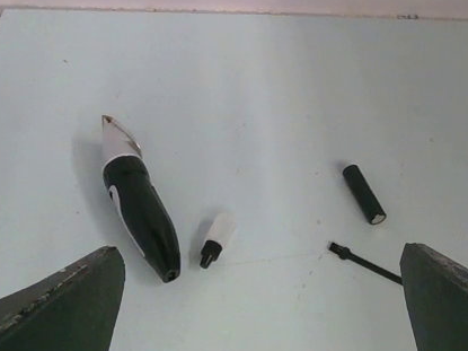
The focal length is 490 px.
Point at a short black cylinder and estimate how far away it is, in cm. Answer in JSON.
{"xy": [353, 177], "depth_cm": 49.4}
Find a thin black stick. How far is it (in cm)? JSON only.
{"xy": [341, 251], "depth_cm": 45.2}
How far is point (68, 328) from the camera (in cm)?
10.8
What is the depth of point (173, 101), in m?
0.56
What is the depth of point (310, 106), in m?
0.57
